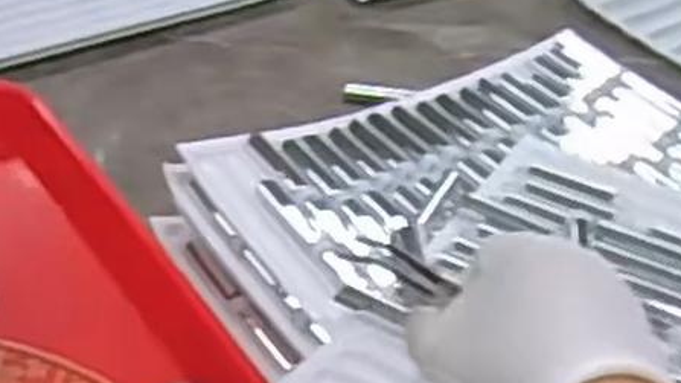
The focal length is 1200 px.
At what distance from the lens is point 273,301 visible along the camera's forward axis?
632 mm

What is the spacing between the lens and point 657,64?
3.242 feet

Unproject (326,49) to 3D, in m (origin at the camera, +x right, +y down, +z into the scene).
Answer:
(-0.011, -0.121, 1.028)

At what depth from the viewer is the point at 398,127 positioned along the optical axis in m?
0.747

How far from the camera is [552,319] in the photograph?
42.5 centimetres

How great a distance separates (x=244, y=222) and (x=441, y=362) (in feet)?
0.812

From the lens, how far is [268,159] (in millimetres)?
700

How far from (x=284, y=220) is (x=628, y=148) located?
0.228 m

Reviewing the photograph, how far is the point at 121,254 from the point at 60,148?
78 mm

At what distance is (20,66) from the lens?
0.964 meters

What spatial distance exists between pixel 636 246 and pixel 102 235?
0.295 m

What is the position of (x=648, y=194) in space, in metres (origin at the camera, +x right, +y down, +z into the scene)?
(0.176, 0.002, 0.677)

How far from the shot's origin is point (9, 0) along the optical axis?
3.401 ft

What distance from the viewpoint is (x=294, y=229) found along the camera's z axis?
2.157 feet

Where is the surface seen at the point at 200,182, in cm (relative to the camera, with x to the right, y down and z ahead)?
(-7.8, -0.5, 68.7)

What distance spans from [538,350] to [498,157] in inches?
11.68

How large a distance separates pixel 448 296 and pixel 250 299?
0.209 metres

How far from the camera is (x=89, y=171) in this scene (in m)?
0.695
